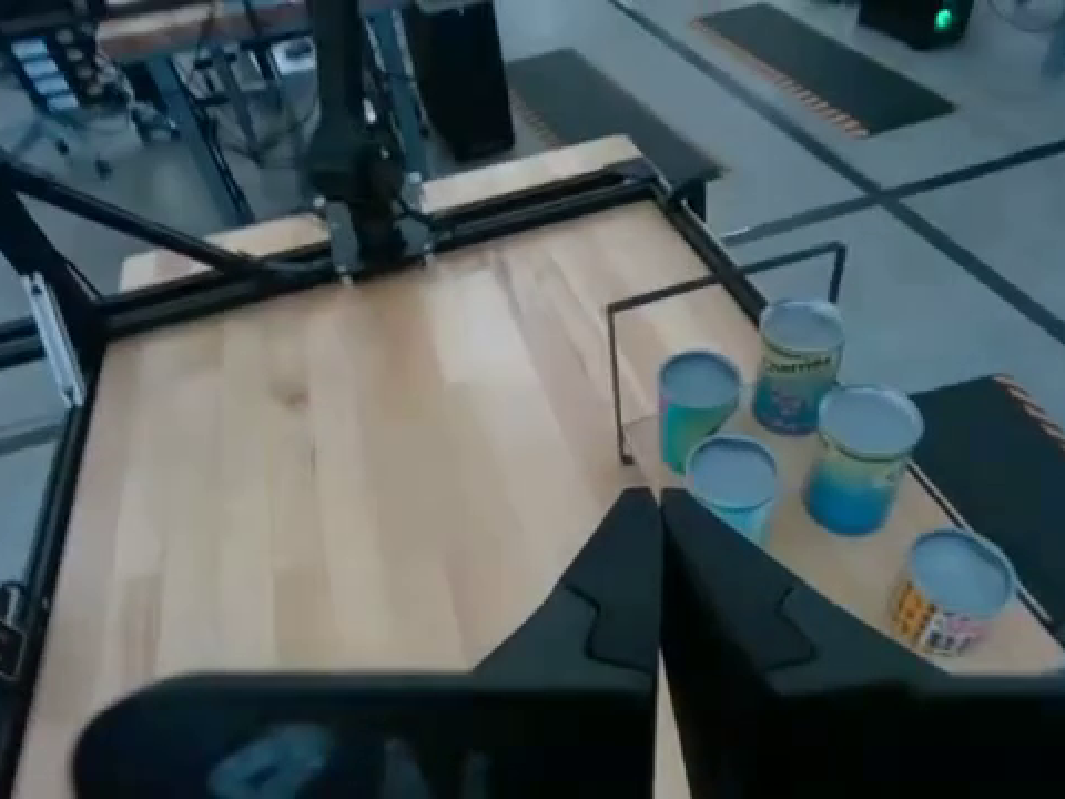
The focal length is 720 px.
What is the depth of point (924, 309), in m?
2.027
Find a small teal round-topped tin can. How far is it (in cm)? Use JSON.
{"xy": [700, 378], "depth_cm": 56.1}
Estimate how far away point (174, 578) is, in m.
0.626
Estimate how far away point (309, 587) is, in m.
0.608
